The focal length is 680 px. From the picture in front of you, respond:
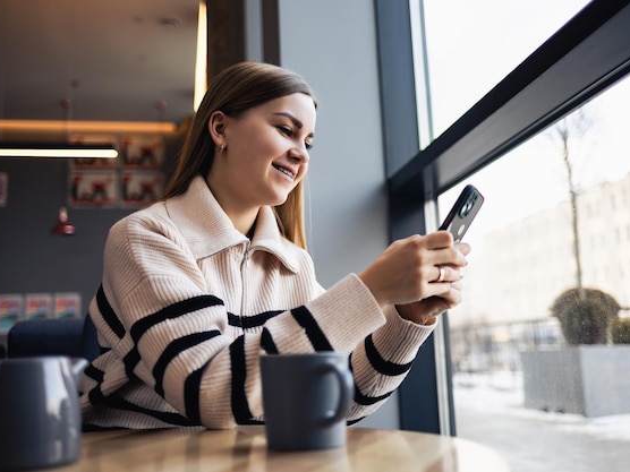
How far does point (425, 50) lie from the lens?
2249 millimetres

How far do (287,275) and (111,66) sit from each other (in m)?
5.00

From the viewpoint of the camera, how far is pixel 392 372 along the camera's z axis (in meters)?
1.06

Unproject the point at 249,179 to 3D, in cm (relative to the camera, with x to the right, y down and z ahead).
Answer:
(-12, -10, 126)

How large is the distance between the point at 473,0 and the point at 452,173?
51 centimetres

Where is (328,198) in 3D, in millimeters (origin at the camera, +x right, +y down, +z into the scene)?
(40, -117, 2134)

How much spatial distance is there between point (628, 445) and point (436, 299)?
519 millimetres

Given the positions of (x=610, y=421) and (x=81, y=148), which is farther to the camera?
(x=81, y=148)

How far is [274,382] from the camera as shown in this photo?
653mm

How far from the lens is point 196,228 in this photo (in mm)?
1164

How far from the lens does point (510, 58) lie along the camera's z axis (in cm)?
171

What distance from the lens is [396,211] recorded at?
2148mm

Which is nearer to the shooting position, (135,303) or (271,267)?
(135,303)

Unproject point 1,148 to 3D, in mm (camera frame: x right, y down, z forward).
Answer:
(-2322, -647, 5033)

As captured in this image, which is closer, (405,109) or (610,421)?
(610,421)

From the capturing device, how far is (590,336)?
136 centimetres

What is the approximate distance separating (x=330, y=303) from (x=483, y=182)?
1046 mm

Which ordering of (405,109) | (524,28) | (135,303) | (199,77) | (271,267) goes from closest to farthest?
(135,303) → (271,267) → (524,28) → (405,109) → (199,77)

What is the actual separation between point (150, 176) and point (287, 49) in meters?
5.18

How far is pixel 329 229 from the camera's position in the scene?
2.11 meters

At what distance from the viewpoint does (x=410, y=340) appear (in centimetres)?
102

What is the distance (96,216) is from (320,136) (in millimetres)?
5281

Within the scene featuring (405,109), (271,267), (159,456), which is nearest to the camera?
(159,456)
